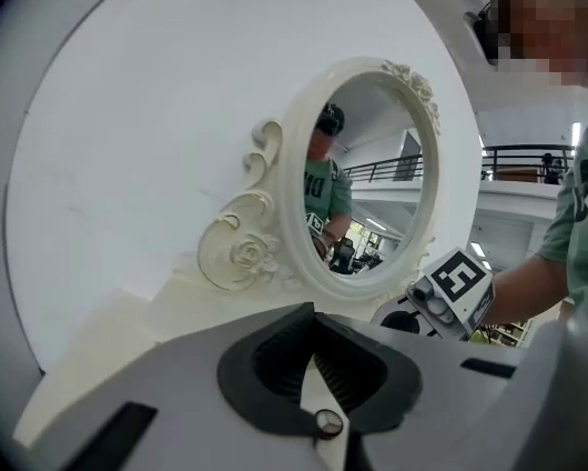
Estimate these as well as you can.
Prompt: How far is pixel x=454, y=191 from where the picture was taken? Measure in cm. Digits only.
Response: 51.6

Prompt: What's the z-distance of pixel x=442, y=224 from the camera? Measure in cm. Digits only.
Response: 50.9

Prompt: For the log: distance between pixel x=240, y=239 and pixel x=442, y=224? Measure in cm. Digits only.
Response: 70.2

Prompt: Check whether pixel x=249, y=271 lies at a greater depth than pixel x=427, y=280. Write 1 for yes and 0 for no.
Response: 1

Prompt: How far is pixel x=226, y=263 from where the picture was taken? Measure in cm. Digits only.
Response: 27.9

